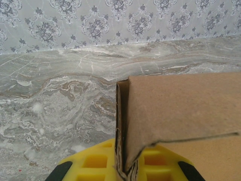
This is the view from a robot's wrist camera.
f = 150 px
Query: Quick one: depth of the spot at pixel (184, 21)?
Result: 411 mm
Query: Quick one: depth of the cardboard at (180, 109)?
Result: 60 mm
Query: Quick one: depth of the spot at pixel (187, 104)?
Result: 62 mm
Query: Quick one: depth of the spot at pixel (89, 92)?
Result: 273 mm
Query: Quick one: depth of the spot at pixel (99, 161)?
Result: 71 mm
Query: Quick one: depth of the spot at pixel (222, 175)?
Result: 150 mm
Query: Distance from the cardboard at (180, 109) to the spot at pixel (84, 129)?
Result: 192 mm
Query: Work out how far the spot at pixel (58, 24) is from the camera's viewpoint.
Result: 334 mm
